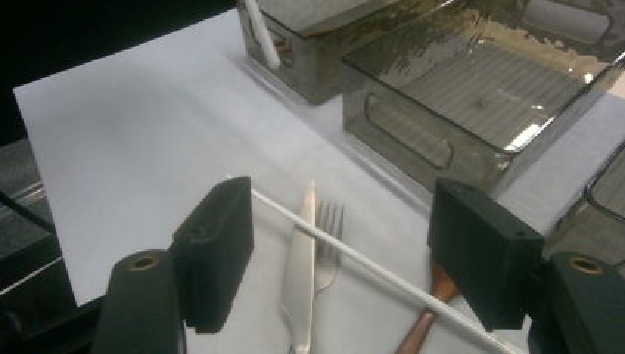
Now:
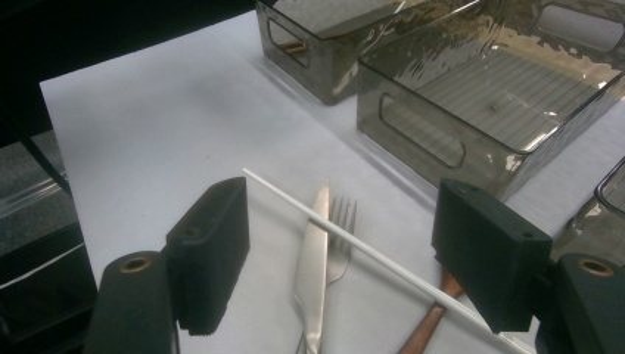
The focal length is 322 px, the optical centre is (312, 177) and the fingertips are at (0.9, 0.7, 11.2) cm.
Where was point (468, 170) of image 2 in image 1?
[456, 170]
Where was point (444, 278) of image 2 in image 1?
[434, 282]
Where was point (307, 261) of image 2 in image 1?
[294, 269]
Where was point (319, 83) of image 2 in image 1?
[303, 83]
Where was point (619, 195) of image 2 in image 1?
[608, 191]
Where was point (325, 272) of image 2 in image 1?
[313, 280]
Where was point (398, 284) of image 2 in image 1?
[388, 290]
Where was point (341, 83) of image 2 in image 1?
[326, 82]
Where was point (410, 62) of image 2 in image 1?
[396, 59]
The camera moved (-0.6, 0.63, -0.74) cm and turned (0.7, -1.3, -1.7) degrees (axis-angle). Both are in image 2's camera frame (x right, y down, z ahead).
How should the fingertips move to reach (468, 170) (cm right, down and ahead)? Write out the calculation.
In image 1: (456, 170)
Lens distortion: small
With the camera's turn undone = (456, 170) rotated by (-0.7, 1.3, 1.7) degrees = (465, 178)
Parallax in y = 178 - 170 = 8 px, too small to triangulate
Depth ≈ 23.2 cm
Right of the camera = (x - centre x) · depth / focal length = (468 - 312) · 23.2 / 322 = 11.2 cm
Down from the camera = (y - centre y) · depth / focal length = (170 - 177) · 23.2 / 322 = -0.5 cm
From the fingertips = (right, down, depth) - fingertips = (11.2, -0.5, 23.2) - (0.9, 0.7, 11.2) = (10.3, -1.2, 12.0) cm
Would the fingertips close on that exact spot? no
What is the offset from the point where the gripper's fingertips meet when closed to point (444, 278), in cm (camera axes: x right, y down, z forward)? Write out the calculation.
In image 1: (434, 282)
Lens distortion: small, but there's too little parallax to triangulate reliably
Depth ≈ 22.0 cm
Right of the camera = (x - centre x) · depth / focal length = (444 - 312) · 22.0 / 322 = 9.0 cm
Down from the camera = (y - centre y) · depth / focal length = (278 - 177) · 22.0 / 322 = 6.9 cm
From the fingertips = (right, down, depth) - fingertips = (9.0, 6.9, 22.0) - (0.9, 0.7, 11.2) = (8.1, 6.2, 10.8) cm
Would the fingertips close on that exact spot? no
